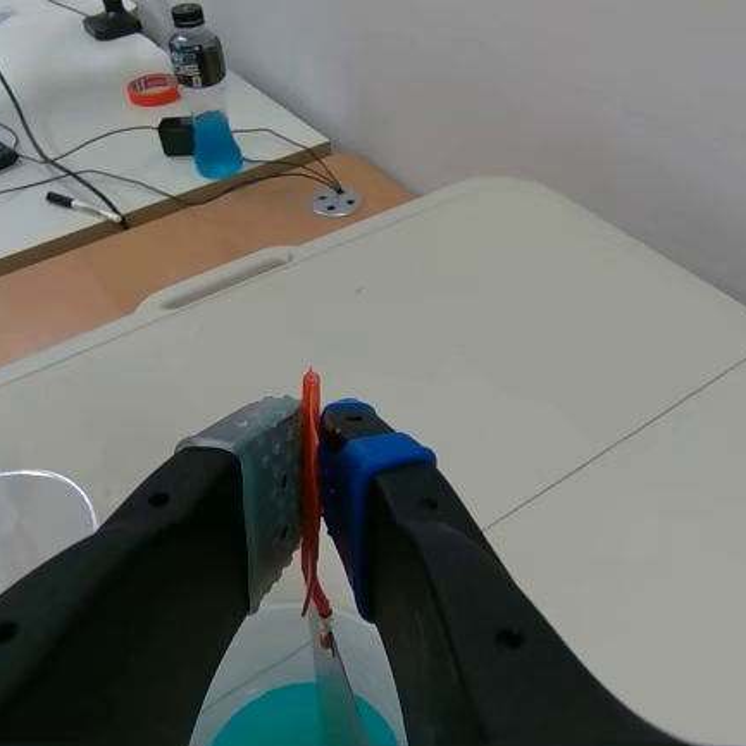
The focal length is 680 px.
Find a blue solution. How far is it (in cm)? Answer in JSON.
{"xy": [217, 154], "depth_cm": 97.1}
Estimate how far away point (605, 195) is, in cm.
68.4
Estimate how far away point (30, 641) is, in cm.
6.2
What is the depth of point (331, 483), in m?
0.117
